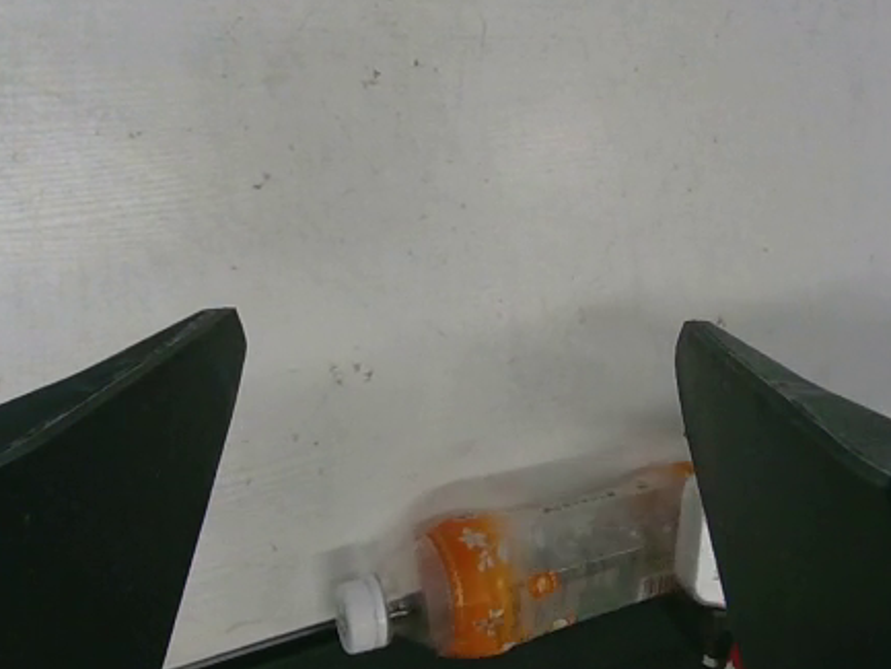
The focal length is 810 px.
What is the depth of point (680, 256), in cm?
49.9
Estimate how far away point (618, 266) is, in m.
0.478
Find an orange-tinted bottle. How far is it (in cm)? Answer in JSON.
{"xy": [484, 581], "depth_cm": 37.0}
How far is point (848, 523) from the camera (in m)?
0.082
